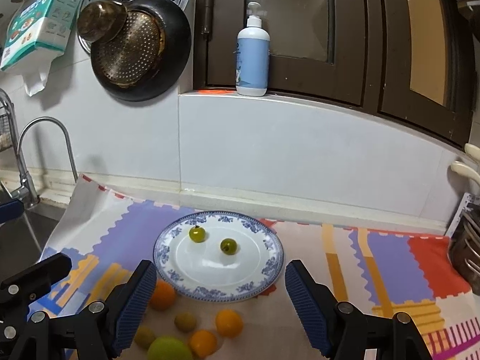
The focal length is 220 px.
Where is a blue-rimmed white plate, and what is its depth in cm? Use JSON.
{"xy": [218, 291], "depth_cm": 29.2}
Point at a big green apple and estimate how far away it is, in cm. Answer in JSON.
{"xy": [170, 355], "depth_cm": 17.6}
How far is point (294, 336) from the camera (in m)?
0.236
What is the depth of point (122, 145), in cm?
45.3
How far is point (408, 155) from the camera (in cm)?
32.5
